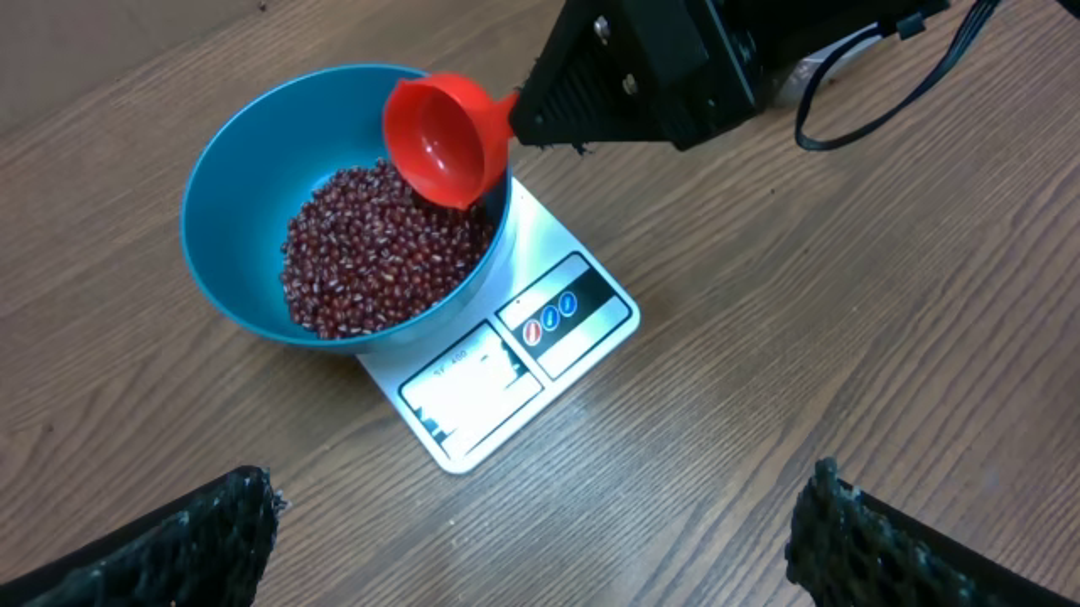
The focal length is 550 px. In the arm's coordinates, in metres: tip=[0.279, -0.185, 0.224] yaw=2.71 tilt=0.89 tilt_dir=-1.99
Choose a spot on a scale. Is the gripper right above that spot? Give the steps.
Scale: at (475, 378)
Spot straight below the gripper: (545, 537)
Offset right in the image ≈ -0.042 m
Offset up in the image ≈ 0.086 m
Image right, in the arm's axes = (cos(yaw), sin(yaw)) = (cos(2.71), sin(2.71)) = (-0.908, 0.418)
Image up, in the arm's axes = (-sin(yaw), cos(yaw)) = (-0.418, -0.908)
Move = offset right × image right + offset up × image up = -0.042 × (-0.908, 0.418) + 0.086 × (-0.418, -0.908) = (0.002, -0.096) m
Target = tip + move = (0.279, -0.185) + (0.002, -0.096) = (0.281, -0.281) m
Length of the move = √(0.002² + (-0.096)²) = 0.096 m
Lined up (within 0.02 m)? 0.096 ≥ 0.02, so no
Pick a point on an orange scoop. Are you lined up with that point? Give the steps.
Orange scoop: at (448, 132)
Spot straight below the gripper: (545, 537)
Offset right in the image ≈ -0.050 m
Offset up in the image ≈ 0.186 m
Image right, in the arm's axes = (cos(yaw), sin(yaw)) = (cos(2.71), sin(2.71)) = (-0.908, 0.418)
Image up, in the arm's axes = (-sin(yaw), cos(yaw)) = (-0.418, -0.908)
Move = offset right × image right + offset up × image up = -0.050 × (-0.908, 0.418) + 0.186 × (-0.418, -0.908) = (-0.032, -0.190) m
Target = tip + move = (0.279, -0.185) + (-0.032, -0.190) = (0.247, -0.375) m
Length of the move = √((-0.032)² + (-0.190)²) = 0.193 m
Lined up (within 0.02 m)? 0.193 ≥ 0.02, so no
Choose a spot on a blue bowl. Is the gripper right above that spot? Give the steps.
Blue bowl: at (306, 132)
Spot straight below the gripper: (545, 537)
Offset right in the image ≈ -0.144 m
Offset up in the image ≈ 0.219 m
Image right, in the arm's axes = (cos(yaw), sin(yaw)) = (cos(2.71), sin(2.71)) = (-0.908, 0.418)
Image up, in the arm's axes = (-sin(yaw), cos(yaw)) = (-0.418, -0.908)
Move = offset right × image right + offset up × image up = -0.144 × (-0.908, 0.418) + 0.219 × (-0.418, -0.908) = (0.039, -0.259) m
Target = tip + move = (0.279, -0.185) + (0.039, -0.259) = (0.318, -0.444) m
Length of the move = √(0.039² + (-0.259)²) = 0.262 m
Lined up (within 0.02 m)? 0.262 ≥ 0.02, so no
